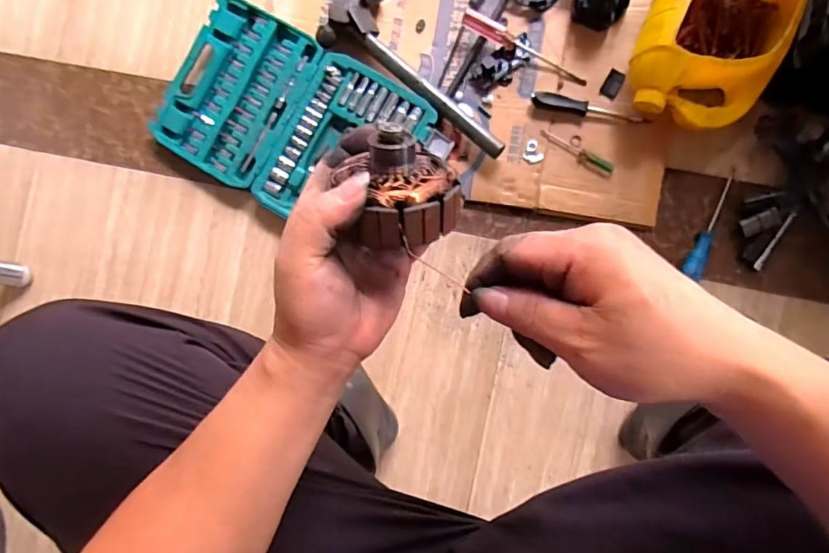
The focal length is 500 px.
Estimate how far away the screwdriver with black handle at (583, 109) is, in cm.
70.8
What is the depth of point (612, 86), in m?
0.724
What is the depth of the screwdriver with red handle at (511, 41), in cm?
72.3
